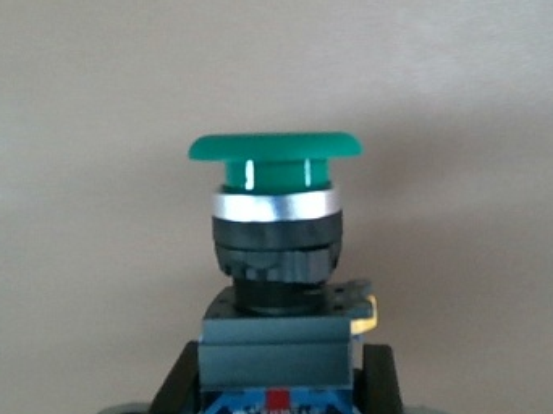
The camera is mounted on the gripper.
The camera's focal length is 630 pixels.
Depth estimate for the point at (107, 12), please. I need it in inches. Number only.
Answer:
12.3
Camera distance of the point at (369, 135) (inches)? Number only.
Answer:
11.6
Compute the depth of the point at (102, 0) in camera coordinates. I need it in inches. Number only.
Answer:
12.2
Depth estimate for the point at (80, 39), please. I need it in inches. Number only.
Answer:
12.5
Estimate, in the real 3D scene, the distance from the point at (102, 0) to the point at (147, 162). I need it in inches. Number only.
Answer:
3.3
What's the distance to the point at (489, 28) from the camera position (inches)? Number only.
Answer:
10.8
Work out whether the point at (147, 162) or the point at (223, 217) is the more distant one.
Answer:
point at (147, 162)
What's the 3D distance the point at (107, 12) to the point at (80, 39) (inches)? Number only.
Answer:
0.8
